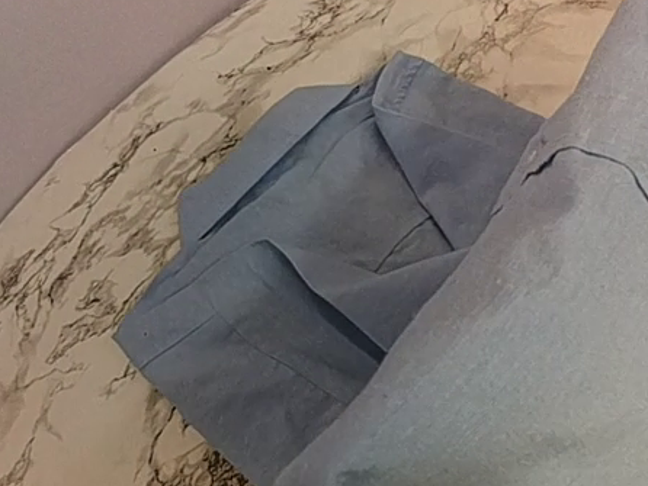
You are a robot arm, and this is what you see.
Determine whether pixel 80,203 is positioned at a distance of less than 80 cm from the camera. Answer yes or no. yes
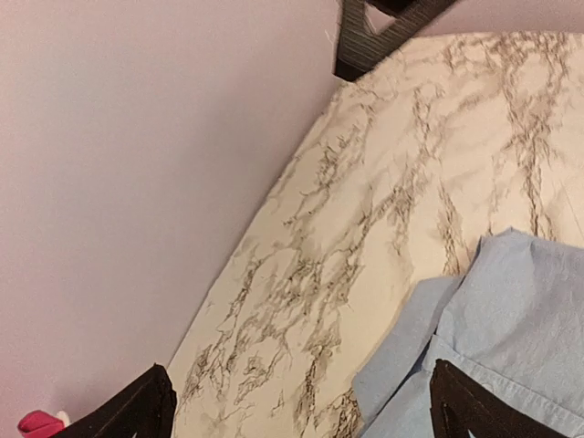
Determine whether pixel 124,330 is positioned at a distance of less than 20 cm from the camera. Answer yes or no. no
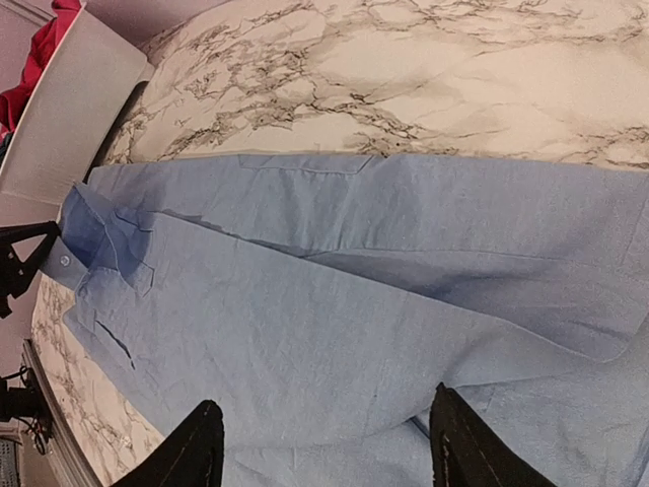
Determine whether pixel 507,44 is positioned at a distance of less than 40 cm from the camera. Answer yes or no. yes
